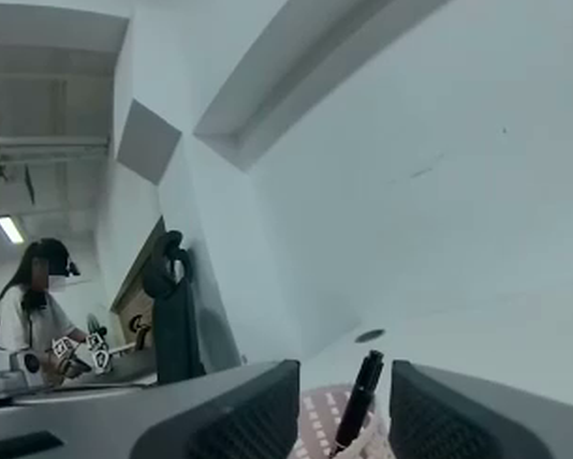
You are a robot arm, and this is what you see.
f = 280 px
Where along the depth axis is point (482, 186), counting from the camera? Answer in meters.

0.425 m

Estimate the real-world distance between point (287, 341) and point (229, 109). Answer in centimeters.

77.6 cm

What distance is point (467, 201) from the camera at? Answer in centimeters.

45.1 cm

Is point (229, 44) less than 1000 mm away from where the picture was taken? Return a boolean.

true

